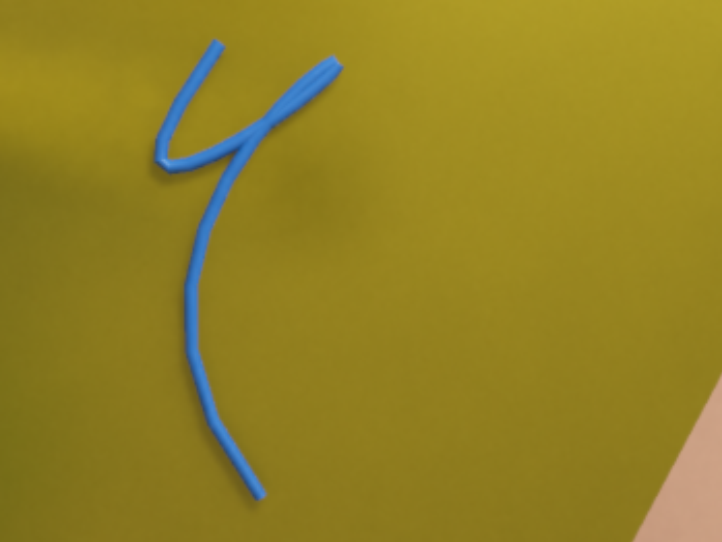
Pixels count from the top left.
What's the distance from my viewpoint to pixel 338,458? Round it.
Pixel 338,458 sits about 16 in away.
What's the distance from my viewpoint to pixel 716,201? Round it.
Pixel 716,201 sits about 16 in away.
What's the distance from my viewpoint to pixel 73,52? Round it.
Pixel 73,52 sits about 15 in away.
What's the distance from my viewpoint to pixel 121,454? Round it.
Pixel 121,454 sits about 16 in away.
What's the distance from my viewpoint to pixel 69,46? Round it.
Pixel 69,46 sits about 15 in away.
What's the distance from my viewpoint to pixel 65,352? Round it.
Pixel 65,352 sits about 15 in away.
